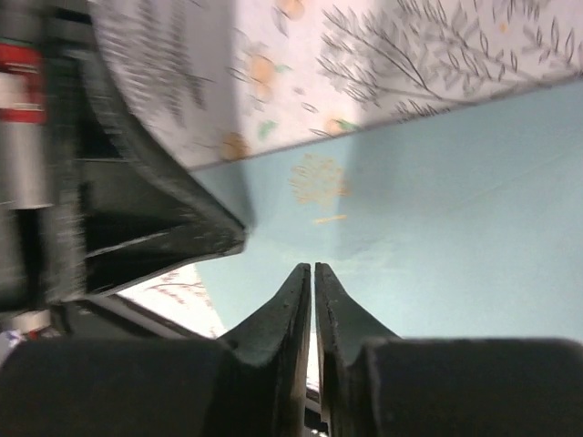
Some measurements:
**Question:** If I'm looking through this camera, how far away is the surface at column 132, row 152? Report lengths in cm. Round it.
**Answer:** Estimated at 13 cm.

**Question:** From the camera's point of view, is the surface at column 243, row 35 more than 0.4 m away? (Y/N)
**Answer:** N

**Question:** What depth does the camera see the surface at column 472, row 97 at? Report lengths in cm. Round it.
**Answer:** Roughly 14 cm from the viewpoint.

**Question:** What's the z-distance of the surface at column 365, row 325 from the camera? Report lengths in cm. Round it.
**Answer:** Close to 8 cm.

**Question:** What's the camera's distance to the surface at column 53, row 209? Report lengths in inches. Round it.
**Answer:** I'd estimate 5 in.

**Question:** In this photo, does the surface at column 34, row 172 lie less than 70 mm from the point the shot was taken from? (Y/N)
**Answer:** N

